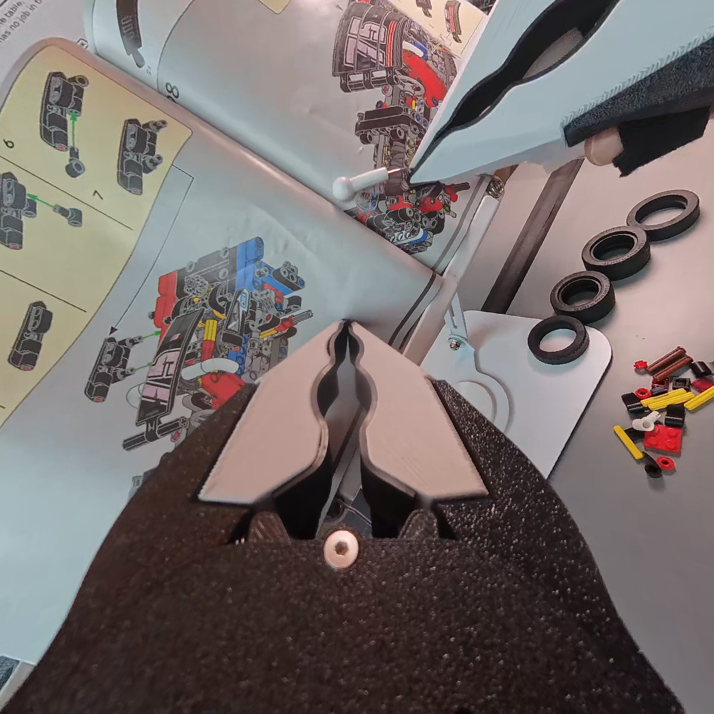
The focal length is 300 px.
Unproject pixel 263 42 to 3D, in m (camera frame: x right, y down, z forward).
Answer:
(-0.042, -0.142, 0.135)

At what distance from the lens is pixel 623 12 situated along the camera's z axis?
88mm

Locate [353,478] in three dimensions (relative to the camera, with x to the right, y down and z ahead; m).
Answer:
(-0.002, 0.062, 0.154)

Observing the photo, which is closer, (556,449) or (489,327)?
(556,449)

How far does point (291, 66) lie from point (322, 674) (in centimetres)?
20.3

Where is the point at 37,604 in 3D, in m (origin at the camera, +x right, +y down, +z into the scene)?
(-0.131, 0.101, 0.123)

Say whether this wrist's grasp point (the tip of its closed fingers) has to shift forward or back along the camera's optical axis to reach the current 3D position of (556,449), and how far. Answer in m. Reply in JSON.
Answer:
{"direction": "forward", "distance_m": 0.076}

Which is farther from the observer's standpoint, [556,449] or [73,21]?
[556,449]

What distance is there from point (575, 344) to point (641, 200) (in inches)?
5.92

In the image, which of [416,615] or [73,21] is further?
[73,21]

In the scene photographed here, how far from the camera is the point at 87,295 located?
0.12 meters

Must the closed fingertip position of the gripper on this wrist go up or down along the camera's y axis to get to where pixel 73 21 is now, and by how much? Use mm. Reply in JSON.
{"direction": "up", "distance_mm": 133}

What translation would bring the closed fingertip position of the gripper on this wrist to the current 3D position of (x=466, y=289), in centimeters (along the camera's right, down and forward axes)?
(13.8, -7.0, 22.5)

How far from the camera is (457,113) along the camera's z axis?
0.406ft

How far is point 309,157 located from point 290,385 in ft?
0.37

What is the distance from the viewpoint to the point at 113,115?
12.1 cm

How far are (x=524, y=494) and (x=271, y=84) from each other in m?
0.18

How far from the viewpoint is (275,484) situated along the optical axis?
6.6 centimetres

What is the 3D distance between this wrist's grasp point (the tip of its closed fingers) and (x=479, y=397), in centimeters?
18.2

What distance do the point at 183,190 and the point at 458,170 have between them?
0.12m

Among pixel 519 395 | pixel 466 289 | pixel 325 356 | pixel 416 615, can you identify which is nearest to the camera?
pixel 416 615

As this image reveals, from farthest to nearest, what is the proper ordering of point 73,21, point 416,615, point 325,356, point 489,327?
point 489,327 → point 73,21 → point 325,356 → point 416,615

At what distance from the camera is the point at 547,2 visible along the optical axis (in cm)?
10.0

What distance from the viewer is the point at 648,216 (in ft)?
0.88

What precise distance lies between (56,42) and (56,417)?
14.8cm

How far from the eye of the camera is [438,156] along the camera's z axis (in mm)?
132

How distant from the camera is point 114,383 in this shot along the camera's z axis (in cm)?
12.6
